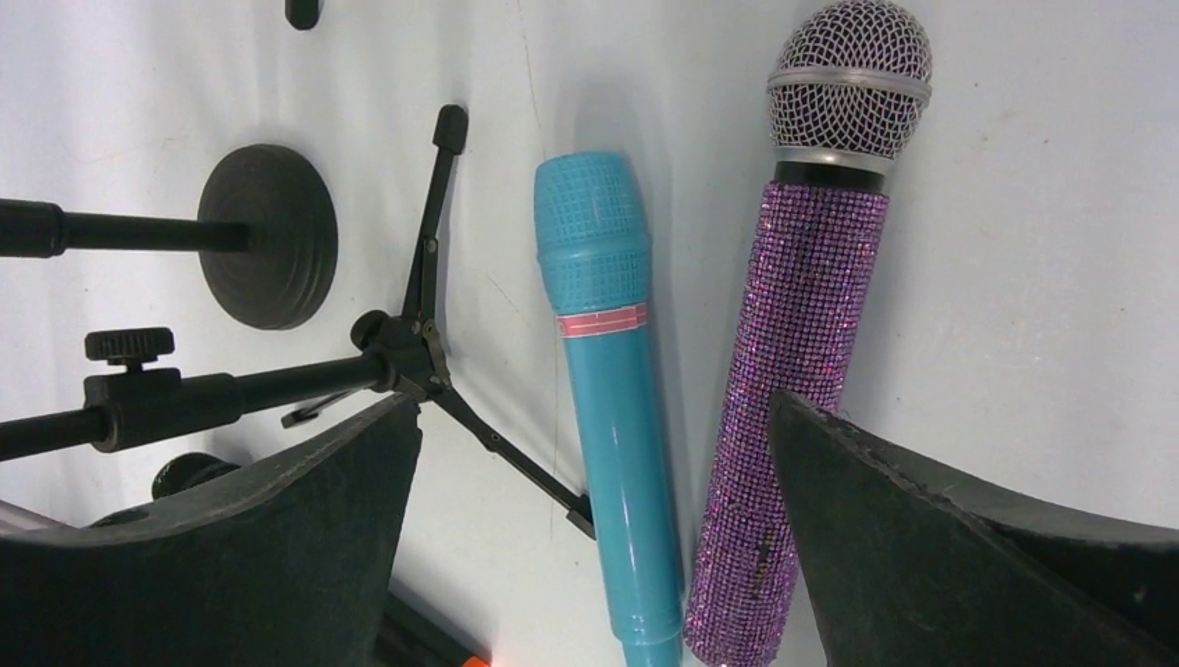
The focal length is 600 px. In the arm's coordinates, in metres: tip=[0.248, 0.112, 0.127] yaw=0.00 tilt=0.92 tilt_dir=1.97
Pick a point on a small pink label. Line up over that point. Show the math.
Small pink label: pixel (627, 318)
Going straight down, the gripper lands at: (717, 361)
Gap right in the image ≈ -0.027 m
Gap up in the image ≈ 0.018 m
Image right, in the arm's axes = (cos(yaw), sin(yaw)) = (cos(0.00), sin(0.00)) = (1.000, 0.000)
Image up, in the arm's axes = (-sin(yaw), cos(yaw)) = (0.000, 1.000)
Move = gap right × image right + gap up × image up = -0.027 × (1.000, 0.000) + 0.018 × (0.000, 1.000) = (-0.027, 0.018) m
New position = tip + move = (0.248, 0.112) + (-0.027, 0.018) = (0.221, 0.130) m
Distance to move = √((-0.027)² + 0.018²) = 0.032 m
Lined up already (within 0.02 m)? 0.032 ≥ 0.02, so no
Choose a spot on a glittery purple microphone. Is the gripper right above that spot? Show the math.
Glittery purple microphone: pixel (848, 82)
Going straight down, the gripper lands at: (717, 361)
Gap right in the image ≈ 0.053 m
Gap up in the image ≈ 0.090 m
Image right, in the arm's axes = (cos(yaw), sin(yaw)) = (cos(0.00), sin(0.00)) = (1.000, 0.000)
Image up, in the arm's axes = (-sin(yaw), cos(yaw)) = (0.000, 1.000)
Move = gap right × image right + gap up × image up = 0.053 × (1.000, 0.000) + 0.090 × (0.000, 1.000) = (0.053, 0.090) m
New position = tip + move = (0.248, 0.112) + (0.053, 0.090) = (0.301, 0.202) m
Distance to move = √(0.053² + 0.090²) = 0.104 m
Lined up (within 0.02 m)? 0.104 ≥ 0.02, so no
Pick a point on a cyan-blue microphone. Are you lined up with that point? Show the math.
Cyan-blue microphone: pixel (591, 229)
Going straight down, the gripper lands at: (717, 361)
Gap right in the image ≈ -0.036 m
Gap up in the image ≈ 0.052 m
Image right, in the arm's axes = (cos(yaw), sin(yaw)) = (cos(0.00), sin(0.00)) = (1.000, 0.000)
Image up, in the arm's axes = (-sin(yaw), cos(yaw)) = (0.000, 1.000)
Move = gap right × image right + gap up × image up = -0.036 × (1.000, 0.000) + 0.052 × (0.000, 1.000) = (-0.036, 0.052) m
New position = tip + move = (0.248, 0.112) + (-0.036, 0.052) = (0.212, 0.164) m
Distance to move = √((-0.036)² + 0.052²) = 0.063 m
Lined up (within 0.02 m)? 0.063 ≥ 0.02, so no
